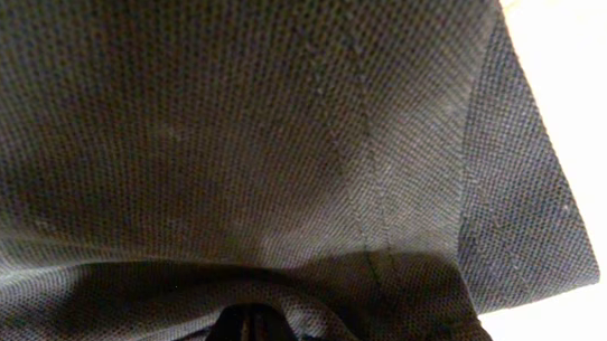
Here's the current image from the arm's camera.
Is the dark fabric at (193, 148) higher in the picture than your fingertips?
yes
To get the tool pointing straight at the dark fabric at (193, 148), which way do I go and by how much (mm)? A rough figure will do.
9 millimetres to the left; 51 millimetres up
